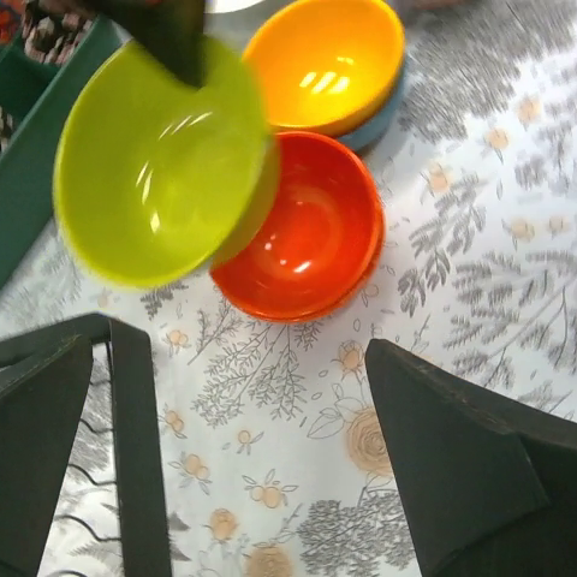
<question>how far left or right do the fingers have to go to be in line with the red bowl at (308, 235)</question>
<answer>right by 5.1 centimeters</answer>
